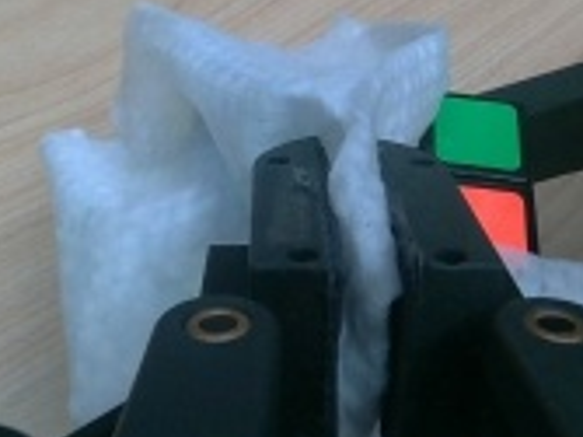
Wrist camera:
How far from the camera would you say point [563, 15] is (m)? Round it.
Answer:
0.23
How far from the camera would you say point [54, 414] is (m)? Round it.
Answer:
0.16
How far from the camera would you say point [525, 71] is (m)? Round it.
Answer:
0.22
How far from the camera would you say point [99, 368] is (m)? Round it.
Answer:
0.13
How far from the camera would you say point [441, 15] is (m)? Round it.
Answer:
0.23
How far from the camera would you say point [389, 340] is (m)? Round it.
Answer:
0.08
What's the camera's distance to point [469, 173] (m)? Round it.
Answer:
0.11
